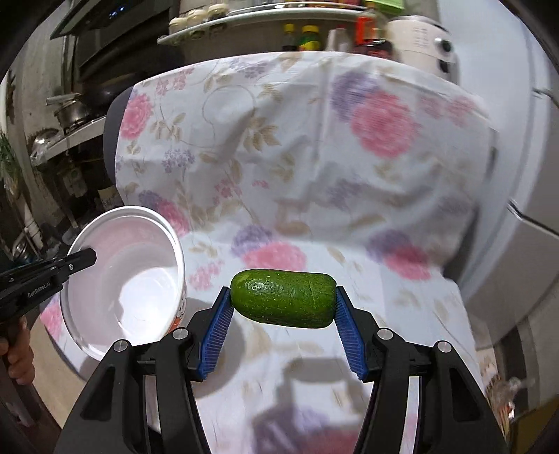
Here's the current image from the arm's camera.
[INFO] the green cucumber stub estimated length: 5.6 centimetres
[INFO] depth of the floral cloth: 31.5 centimetres
[INFO] depth of the green cucumber stub: 10.8 centimetres
